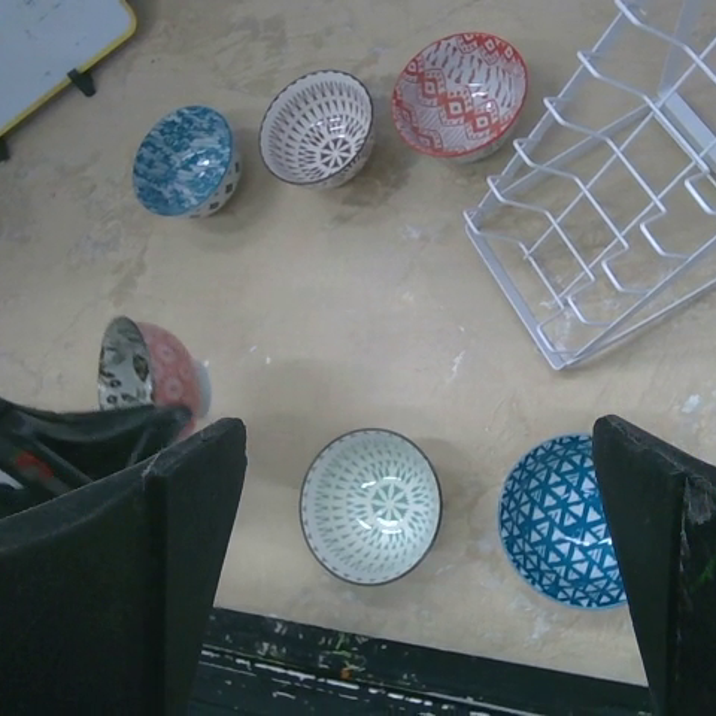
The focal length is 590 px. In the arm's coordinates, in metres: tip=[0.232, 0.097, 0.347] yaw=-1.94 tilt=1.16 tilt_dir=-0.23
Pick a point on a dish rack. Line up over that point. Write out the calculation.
Dish rack: at (701, 130)
Where the gripper would land: (553, 483)
Gap right in the image ≈ 0.136 m
Gap up in the image ≈ 0.279 m
Image right, in the arm's axes = (cos(yaw), sin(yaw)) = (cos(-1.94), sin(-1.94)) = (-0.361, -0.933)
Image up, in the arm's axes = (-sin(yaw), cos(yaw)) = (0.933, -0.361)
Move = gap right * image right + gap up * image up = 0.136 * (-0.361, -0.933) + 0.279 * (0.933, -0.361) = (0.211, -0.228) m
New position = tip + move = (0.232, 0.097) + (0.211, -0.228) = (0.443, -0.131) m
Length of the move = sqrt(0.211^2 + (-0.228)^2) = 0.311 m
Lined up before moving (within 0.02 m)? 0.311 >= 0.02, so no
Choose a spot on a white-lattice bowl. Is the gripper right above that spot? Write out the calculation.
White-lattice bowl: at (370, 503)
Where the gripper would land: (553, 483)
Gap right in the image ≈ -0.152 m
Gap up in the image ≈ -0.014 m
Image right, in the arm's axes = (cos(yaw), sin(yaw)) = (cos(-1.94), sin(-1.94)) = (-0.361, -0.933)
Image up, in the arm's axes = (-sin(yaw), cos(yaw)) = (0.933, -0.361)
Move = gap right * image right + gap up * image up = -0.152 * (-0.361, -0.933) + (-0.014) * (0.933, -0.361) = (0.042, 0.147) m
New position = tip + move = (0.232, 0.097) + (0.042, 0.147) = (0.274, 0.244) m
Length of the move = sqrt(0.042^2 + 0.147^2) = 0.153 m
Lined up (within 0.02 m)? 0.153 >= 0.02, so no
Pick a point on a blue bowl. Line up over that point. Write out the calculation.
Blue bowl: at (552, 525)
Where the gripper would land: (553, 483)
Gap right in the image ≈ -0.003 m
Gap up in the image ≈ -0.032 m
Image right, in the arm's axes = (cos(yaw), sin(yaw)) = (cos(-1.94), sin(-1.94)) = (-0.361, -0.933)
Image up, in the arm's axes = (-sin(yaw), cos(yaw)) = (0.933, -0.361)
Move = gap right * image right + gap up * image up = -0.003 * (-0.361, -0.933) + (-0.032) * (0.933, -0.361) = (-0.029, 0.014) m
New position = tip + move = (0.232, 0.097) + (-0.029, 0.014) = (0.203, 0.111) m
Length of the move = sqrt((-0.029)^2 + 0.014^2) = 0.032 m
Lined up before moving (within 0.02 m)? 0.032 >= 0.02, so no
